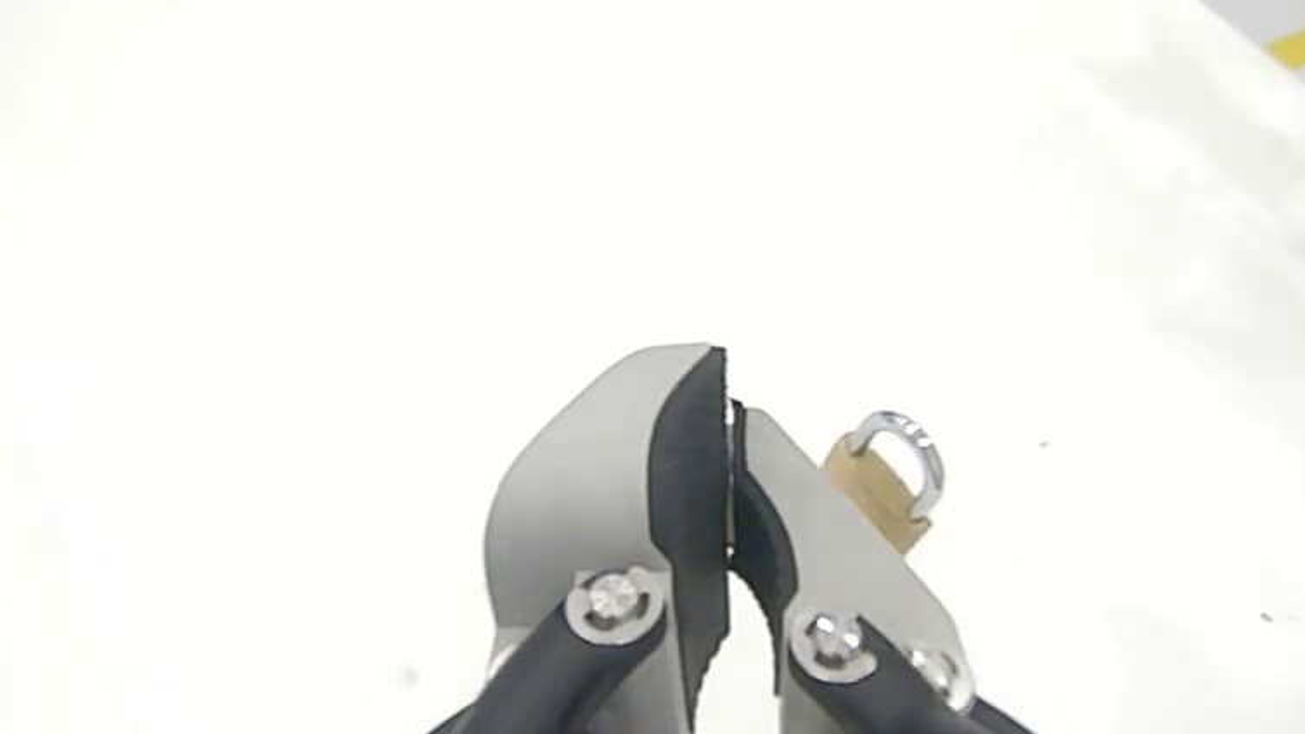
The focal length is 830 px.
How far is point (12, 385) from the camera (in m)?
0.270
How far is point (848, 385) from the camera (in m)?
0.347
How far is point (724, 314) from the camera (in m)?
0.352
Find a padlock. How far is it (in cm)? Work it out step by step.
Position in the image: (890, 483)
Endpoints: (852, 430), (932, 514)
Span in the image = √((932 - 852)² + (514 - 430)²) = 116 px
Actual span ≈ 3.9 cm
Depth = focal length · actual span / span in the image = 830 · 3.9 / 116 = 27.9 cm
